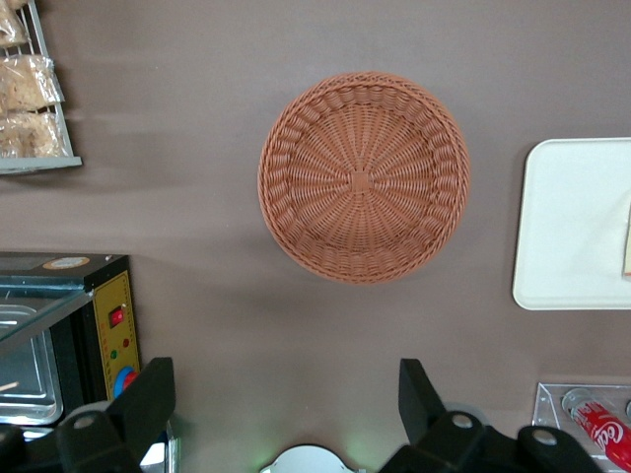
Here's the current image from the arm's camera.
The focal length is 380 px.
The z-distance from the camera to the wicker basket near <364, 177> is twenty-two inches.
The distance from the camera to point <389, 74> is nineteen inches.
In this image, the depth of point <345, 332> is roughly twenty-five inches.
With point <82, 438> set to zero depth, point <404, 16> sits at seventeen inches.
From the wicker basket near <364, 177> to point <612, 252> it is sixteen inches.
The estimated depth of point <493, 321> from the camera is twenty-five inches.
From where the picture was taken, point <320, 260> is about twenty-three inches away.
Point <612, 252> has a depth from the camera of twenty-three inches.
